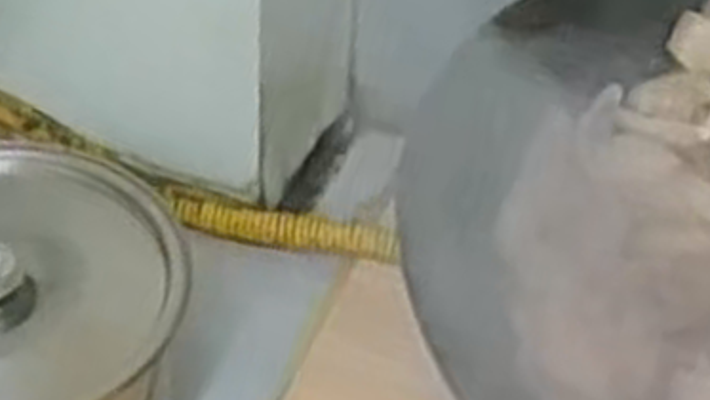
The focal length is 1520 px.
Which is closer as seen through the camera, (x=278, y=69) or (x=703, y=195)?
(x=703, y=195)

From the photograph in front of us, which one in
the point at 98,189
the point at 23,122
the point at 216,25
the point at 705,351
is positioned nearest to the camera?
the point at 705,351

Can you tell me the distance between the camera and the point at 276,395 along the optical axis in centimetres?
83.6

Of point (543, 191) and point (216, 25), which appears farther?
point (216, 25)

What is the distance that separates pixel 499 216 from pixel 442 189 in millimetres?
35

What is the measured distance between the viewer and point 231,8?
0.848 meters

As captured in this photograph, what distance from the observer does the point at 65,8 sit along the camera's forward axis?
0.909 metres

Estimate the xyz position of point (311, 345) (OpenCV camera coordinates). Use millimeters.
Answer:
(-25, 83, 862)

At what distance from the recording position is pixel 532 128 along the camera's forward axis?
0.629 m

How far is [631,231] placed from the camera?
63.9cm

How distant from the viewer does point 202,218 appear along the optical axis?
0.935m

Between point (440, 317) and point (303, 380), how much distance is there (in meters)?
0.280

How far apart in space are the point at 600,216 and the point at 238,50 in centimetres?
29.8

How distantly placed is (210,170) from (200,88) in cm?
5.9

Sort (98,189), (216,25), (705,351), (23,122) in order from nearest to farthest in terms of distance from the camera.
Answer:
1. (705,351)
2. (98,189)
3. (216,25)
4. (23,122)

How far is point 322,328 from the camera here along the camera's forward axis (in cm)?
87.1

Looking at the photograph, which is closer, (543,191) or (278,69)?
(543,191)

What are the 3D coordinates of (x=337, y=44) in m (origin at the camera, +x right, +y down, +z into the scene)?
(-0.011, -0.094, 0.924)

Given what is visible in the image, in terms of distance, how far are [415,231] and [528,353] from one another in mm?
64

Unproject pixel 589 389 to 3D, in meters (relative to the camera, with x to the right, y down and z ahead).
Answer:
(0.090, 0.073, 0.581)

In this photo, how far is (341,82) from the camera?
931mm

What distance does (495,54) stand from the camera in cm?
59.7

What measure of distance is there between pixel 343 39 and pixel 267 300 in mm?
166
